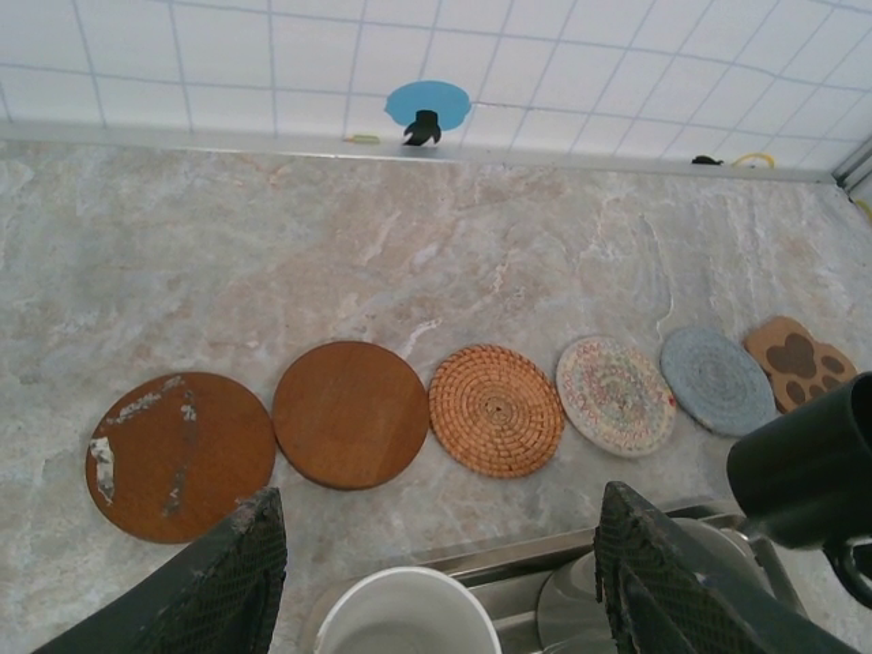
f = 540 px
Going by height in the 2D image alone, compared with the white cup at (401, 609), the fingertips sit higher.
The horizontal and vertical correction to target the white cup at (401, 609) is 2.0 centimetres to the left and 19.4 centimetres down.
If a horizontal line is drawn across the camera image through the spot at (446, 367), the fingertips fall below it.
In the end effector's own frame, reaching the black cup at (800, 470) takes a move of 20.7 centimetres to the right, 13.8 centimetres down and 16.2 centimetres forward.
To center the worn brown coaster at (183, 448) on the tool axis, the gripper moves 15.9 centimetres to the left and 14.6 centimetres down.
